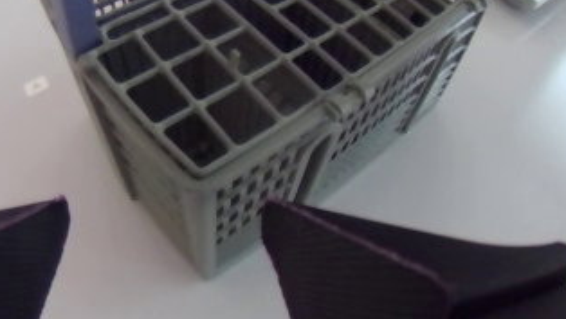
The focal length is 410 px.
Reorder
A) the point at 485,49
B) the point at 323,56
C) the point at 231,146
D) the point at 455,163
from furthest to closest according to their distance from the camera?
the point at 485,49, the point at 455,163, the point at 323,56, the point at 231,146

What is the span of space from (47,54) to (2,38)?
0.058 metres

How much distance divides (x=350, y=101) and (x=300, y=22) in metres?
0.042

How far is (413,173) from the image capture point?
259 mm

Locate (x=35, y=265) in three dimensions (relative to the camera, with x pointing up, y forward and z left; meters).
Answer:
(-0.025, 0.075, 0.052)

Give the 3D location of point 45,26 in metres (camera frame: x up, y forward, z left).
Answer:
(0.113, 0.289, 0.197)

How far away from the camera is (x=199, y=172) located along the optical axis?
0.347 feet

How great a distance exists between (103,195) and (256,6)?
0.146 metres

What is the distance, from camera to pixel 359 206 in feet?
0.795

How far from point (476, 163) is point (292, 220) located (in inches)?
8.81

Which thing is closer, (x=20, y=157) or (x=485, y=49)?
(x=20, y=157)

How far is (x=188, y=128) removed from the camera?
0.117 m

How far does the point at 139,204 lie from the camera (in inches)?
8.76

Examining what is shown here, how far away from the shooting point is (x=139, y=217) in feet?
0.719

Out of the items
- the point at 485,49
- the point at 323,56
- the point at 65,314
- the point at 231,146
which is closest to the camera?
the point at 231,146

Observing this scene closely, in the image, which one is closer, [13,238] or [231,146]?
[13,238]

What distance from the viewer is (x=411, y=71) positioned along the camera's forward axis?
0.178 metres

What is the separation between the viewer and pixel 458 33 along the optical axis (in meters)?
0.191

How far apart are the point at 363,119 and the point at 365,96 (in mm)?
43

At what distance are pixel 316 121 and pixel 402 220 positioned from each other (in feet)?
0.464

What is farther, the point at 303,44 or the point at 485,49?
the point at 485,49

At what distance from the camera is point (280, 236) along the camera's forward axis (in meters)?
0.102

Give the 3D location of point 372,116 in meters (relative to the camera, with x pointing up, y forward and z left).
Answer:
(0.018, 0.179, -0.040)
